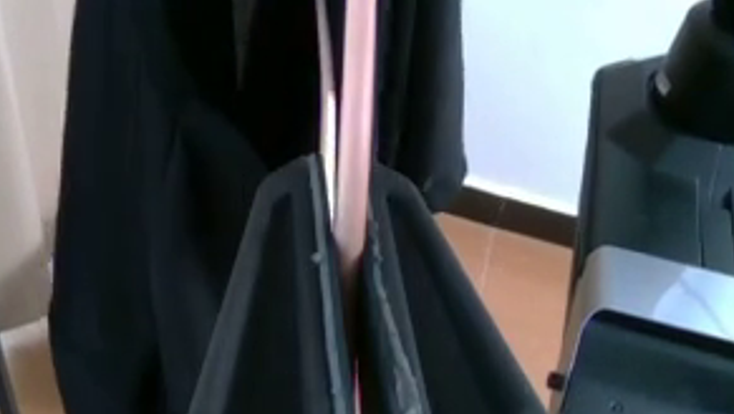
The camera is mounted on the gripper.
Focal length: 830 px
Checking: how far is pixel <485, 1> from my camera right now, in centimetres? around 142.1 centimetres
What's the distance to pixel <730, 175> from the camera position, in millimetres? around 548 millimetres
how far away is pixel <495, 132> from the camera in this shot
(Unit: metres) around 1.579 metres
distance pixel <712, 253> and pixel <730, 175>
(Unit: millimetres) around 76 millimetres
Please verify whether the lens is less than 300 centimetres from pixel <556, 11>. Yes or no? yes
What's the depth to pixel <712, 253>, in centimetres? around 49.7 centimetres
